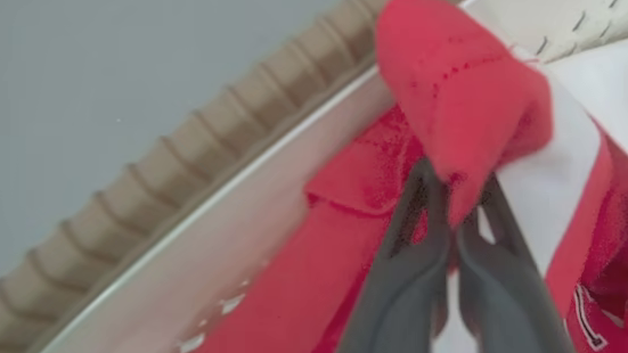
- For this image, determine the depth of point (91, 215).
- It's about 4.9 inches away.
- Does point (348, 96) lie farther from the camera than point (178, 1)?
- No
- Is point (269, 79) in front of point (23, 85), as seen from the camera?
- Yes
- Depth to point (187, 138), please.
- Depth: 4.9 inches.
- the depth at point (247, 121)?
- The camera is 4.9 inches from point (247, 121).
